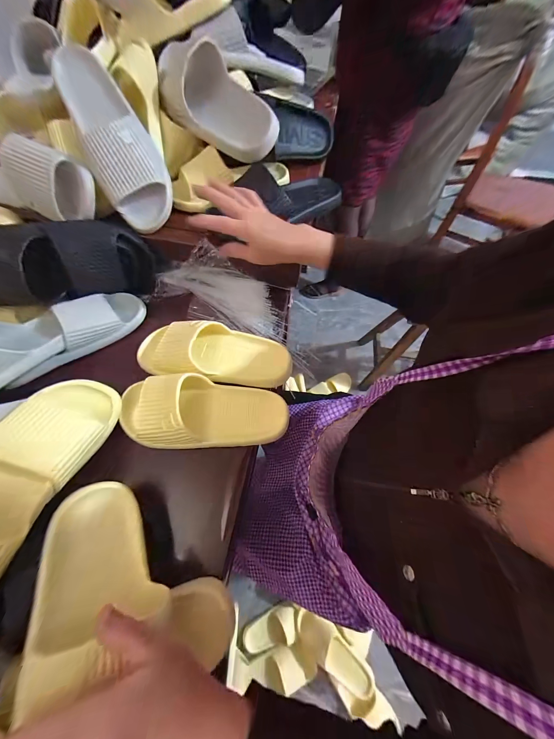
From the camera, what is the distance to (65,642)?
0.20 metres

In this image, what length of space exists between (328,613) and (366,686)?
592mm

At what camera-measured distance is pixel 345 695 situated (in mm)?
757

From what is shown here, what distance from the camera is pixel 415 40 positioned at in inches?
26.95

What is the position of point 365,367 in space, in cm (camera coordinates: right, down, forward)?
(46.9, -1.3, 129.1)

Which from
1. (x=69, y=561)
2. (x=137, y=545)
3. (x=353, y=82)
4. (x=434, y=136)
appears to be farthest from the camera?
(x=434, y=136)

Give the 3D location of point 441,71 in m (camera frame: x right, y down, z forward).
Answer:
(0.554, -1.002, 0.822)

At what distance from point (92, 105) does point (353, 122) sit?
2.907 ft

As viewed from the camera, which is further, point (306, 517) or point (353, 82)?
point (353, 82)

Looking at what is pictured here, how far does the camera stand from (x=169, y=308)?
18.13 inches

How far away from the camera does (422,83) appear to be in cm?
83.9

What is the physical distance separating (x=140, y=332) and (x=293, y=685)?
1.13 metres

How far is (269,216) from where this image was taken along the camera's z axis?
35.8 cm

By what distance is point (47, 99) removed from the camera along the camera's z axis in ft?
1.41

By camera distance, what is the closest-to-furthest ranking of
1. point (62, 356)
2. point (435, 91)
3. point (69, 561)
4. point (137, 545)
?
1. point (69, 561)
2. point (137, 545)
3. point (62, 356)
4. point (435, 91)

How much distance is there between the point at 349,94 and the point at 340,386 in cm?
106.6

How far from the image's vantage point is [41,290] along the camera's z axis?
1.253 feet

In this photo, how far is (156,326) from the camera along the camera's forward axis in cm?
45.1

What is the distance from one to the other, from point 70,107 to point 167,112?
15.0 centimetres

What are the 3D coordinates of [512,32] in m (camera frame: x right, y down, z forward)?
(0.803, -1.147, 0.831)

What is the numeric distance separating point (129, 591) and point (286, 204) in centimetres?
56.4

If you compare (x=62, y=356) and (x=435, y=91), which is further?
(x=435, y=91)

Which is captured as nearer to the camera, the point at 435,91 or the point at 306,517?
the point at 306,517
